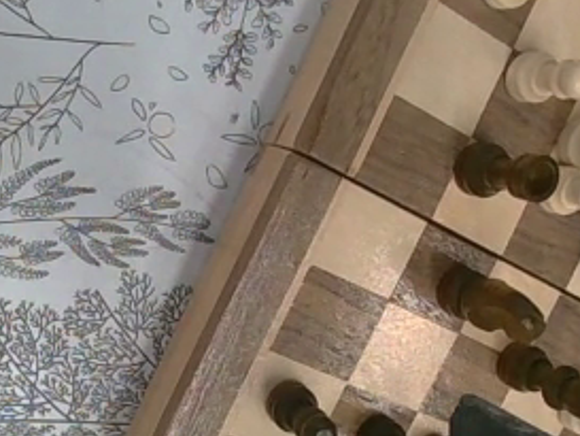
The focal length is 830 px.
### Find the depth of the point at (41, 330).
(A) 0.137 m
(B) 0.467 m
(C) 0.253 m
(C) 0.253 m

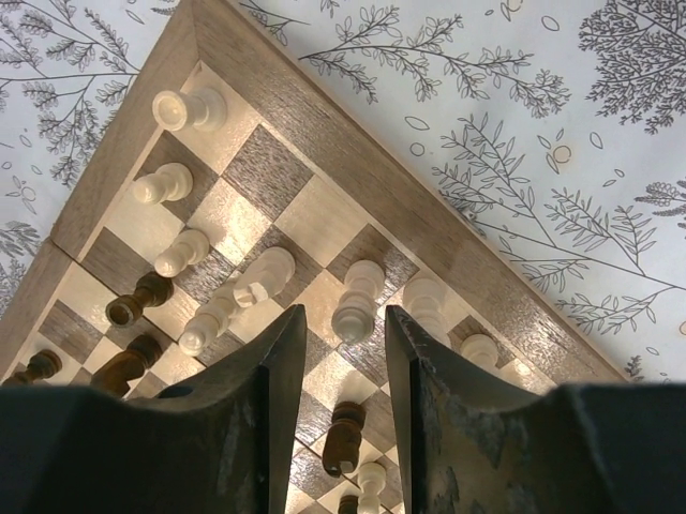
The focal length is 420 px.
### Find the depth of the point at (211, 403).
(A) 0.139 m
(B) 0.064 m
(B) 0.064 m

